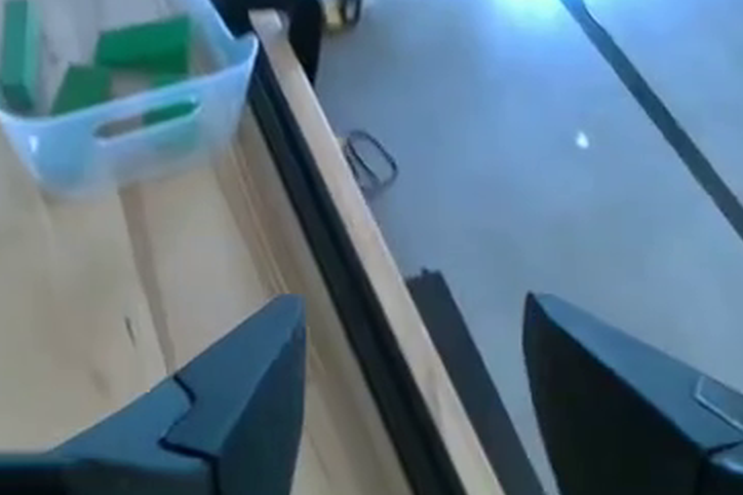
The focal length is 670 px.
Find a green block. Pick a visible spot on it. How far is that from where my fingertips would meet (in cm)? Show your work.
Where the fingertips would meet: pixel (423, 318), depth ≈ 10.9 cm
Green block: pixel (148, 48), depth ≈ 44.2 cm
Forward = object depth − fingertip depth = 44.2 − 10.9 = 33.3 cm
Right of the fingertips ≈ -15.1 cm
Down from the fingertips ≈ -12.3 cm
Total distance = √(forward² + right² + down²) = √(33.3² + (-15.1)² + (-12.3)²) = 38.6 cm
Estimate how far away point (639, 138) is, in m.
1.803
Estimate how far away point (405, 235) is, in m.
1.479
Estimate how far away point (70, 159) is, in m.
0.359
